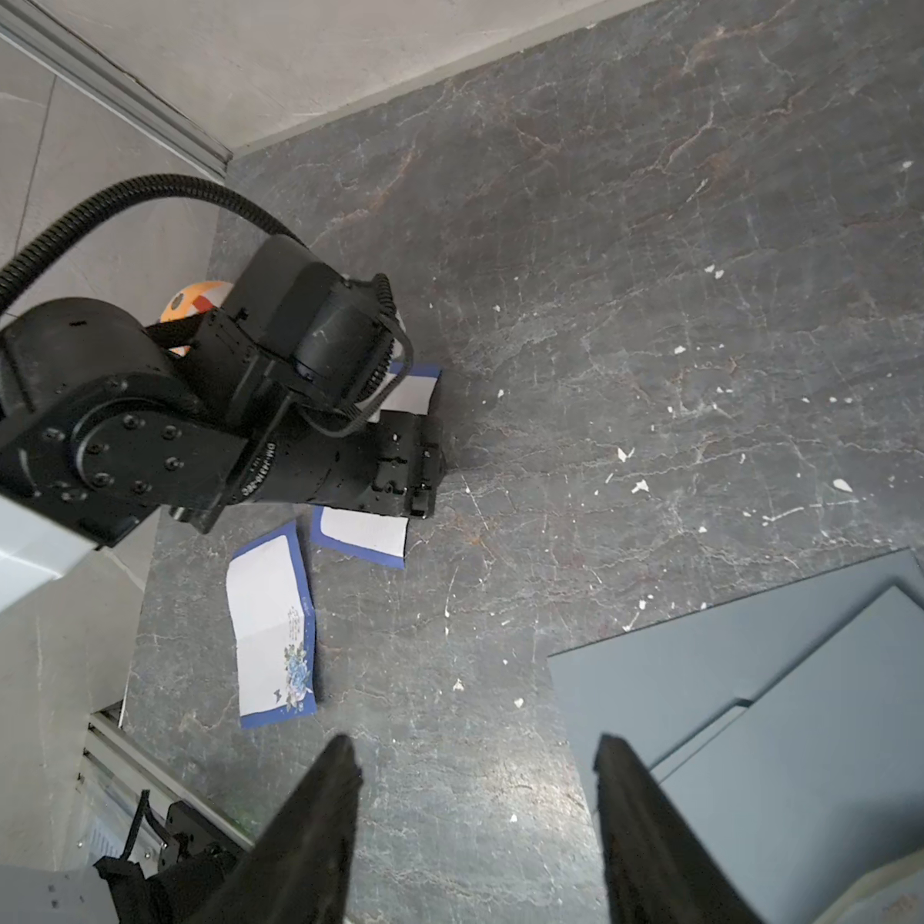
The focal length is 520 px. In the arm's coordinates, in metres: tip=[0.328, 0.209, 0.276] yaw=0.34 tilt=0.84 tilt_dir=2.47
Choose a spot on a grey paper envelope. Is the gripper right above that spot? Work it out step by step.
Grey paper envelope: at (646, 684)
Spot straight below the gripper: (705, 643)
Gap right in the image: about -0.038 m
Gap up in the image: about -0.026 m
Image right, in the arm's axes = (cos(yaw), sin(yaw)) = (cos(0.34), sin(0.34)) = (0.943, 0.333)
Image up, in the arm's axes = (-sin(yaw), cos(yaw)) = (-0.333, 0.943)
Move = gap right * image right + gap up * image up = -0.038 * (0.943, 0.333) + (-0.026) * (-0.333, 0.943) = (-0.027, -0.037) m
New position = tip + move = (0.328, 0.209) + (-0.027, -0.037) = (0.301, 0.172) m
Distance to move = sqrt((-0.027)^2 + (-0.037)^2) = 0.046 m
Lined up (within 0.02 m)? 0.046 >= 0.02, so no
